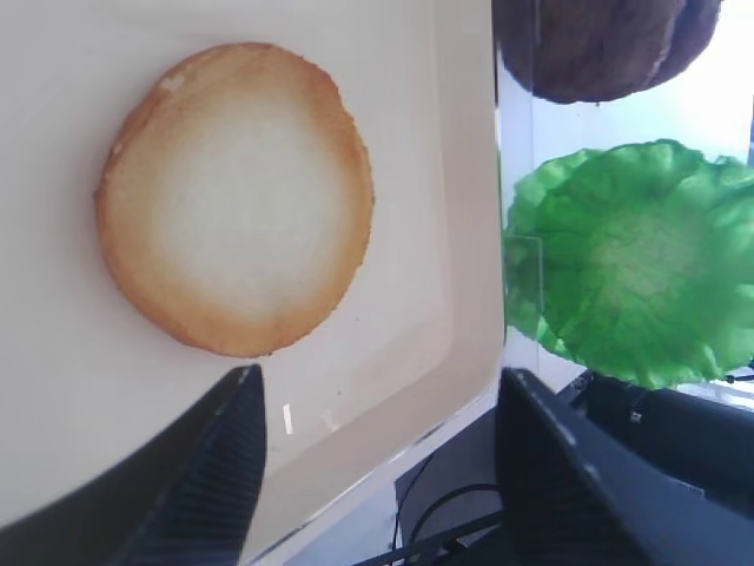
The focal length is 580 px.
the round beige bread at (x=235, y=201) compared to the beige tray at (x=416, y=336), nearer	round beige bread
